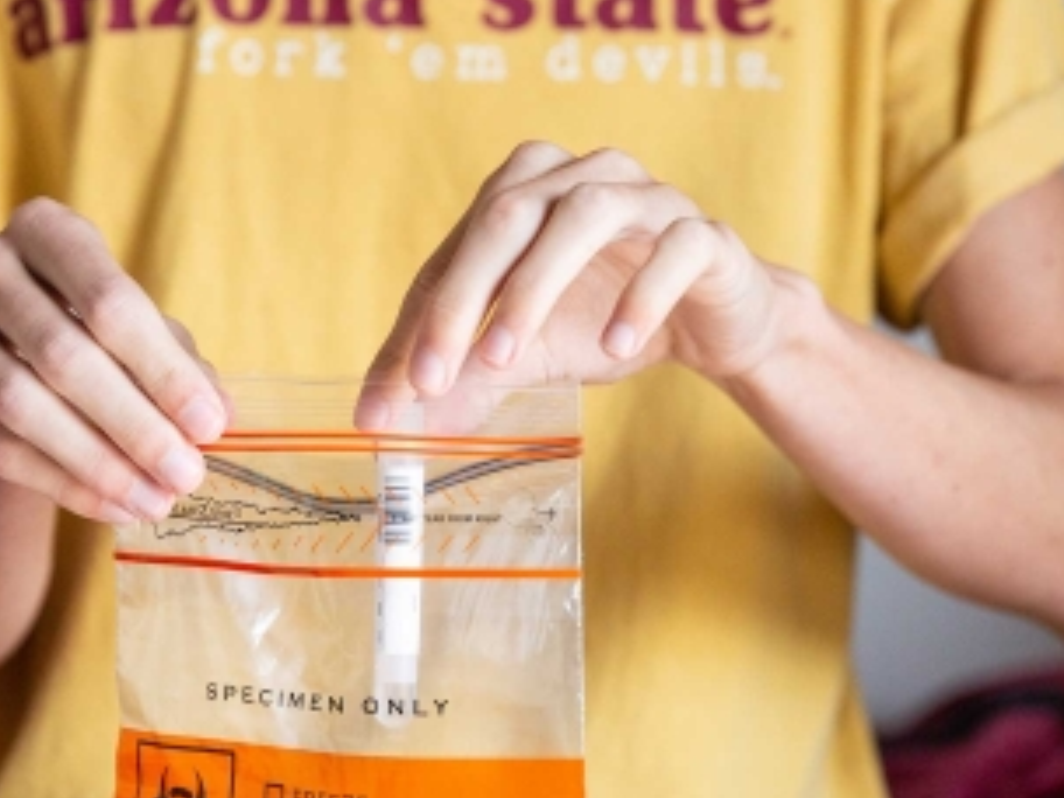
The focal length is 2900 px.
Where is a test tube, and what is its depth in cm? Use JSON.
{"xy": [397, 589], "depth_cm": 93.2}
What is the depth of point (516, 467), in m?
0.932
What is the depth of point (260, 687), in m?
0.944
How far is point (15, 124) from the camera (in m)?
1.241
